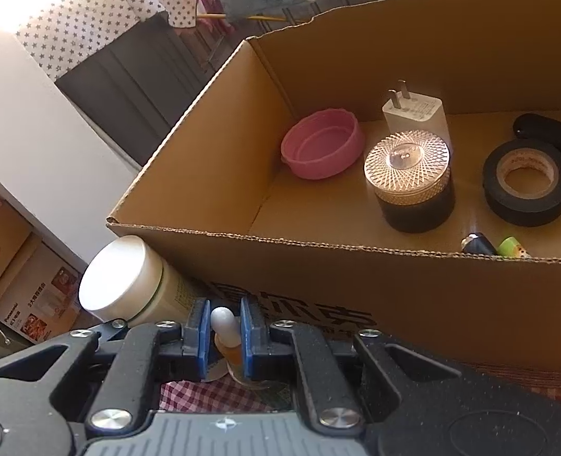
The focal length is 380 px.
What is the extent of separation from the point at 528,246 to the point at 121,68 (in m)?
1.102

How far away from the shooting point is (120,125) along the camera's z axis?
3.408 feet

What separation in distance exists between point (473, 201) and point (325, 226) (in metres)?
0.107

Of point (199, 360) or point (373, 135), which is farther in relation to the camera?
point (373, 135)

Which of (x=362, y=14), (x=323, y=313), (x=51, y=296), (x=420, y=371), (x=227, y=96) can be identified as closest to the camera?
(x=420, y=371)

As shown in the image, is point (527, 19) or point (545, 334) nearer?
point (545, 334)

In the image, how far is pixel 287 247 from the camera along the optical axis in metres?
0.144

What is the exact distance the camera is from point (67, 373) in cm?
6.4

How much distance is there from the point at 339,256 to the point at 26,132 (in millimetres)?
888

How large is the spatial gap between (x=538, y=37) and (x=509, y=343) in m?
0.204

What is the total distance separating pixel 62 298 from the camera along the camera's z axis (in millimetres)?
1050

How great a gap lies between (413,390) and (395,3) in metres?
0.259

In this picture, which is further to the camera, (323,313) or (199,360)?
(323,313)

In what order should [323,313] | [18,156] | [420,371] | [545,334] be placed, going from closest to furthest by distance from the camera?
[420,371], [545,334], [323,313], [18,156]

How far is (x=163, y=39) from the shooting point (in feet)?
3.577

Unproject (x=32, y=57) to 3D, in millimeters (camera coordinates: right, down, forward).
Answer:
(-577, -407, 726)

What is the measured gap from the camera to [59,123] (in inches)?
32.15

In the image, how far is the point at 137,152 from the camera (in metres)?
1.098

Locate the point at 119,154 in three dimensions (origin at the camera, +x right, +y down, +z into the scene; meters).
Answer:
(-0.461, -0.213, 1.051)

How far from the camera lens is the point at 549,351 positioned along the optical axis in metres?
0.132

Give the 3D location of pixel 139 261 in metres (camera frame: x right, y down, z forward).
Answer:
(-0.070, 0.017, 0.186)

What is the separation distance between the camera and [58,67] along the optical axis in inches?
32.68

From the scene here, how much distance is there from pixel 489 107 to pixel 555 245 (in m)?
0.129
